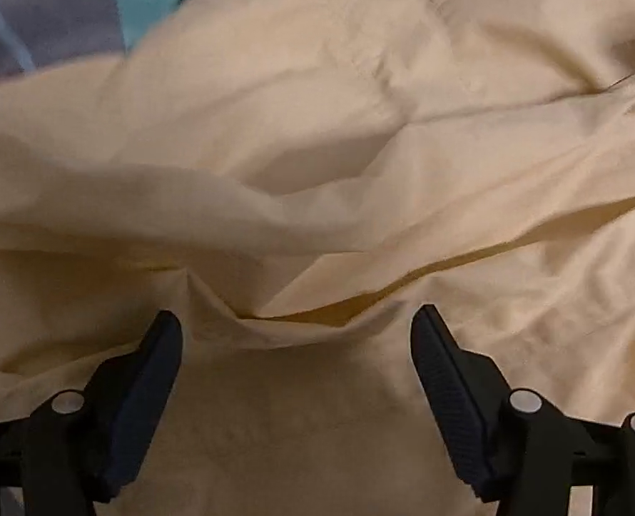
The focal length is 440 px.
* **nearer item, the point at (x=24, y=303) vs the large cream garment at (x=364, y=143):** point at (x=24, y=303)
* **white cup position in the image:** Not in view
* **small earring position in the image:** Not in the image
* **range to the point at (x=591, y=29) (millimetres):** 208
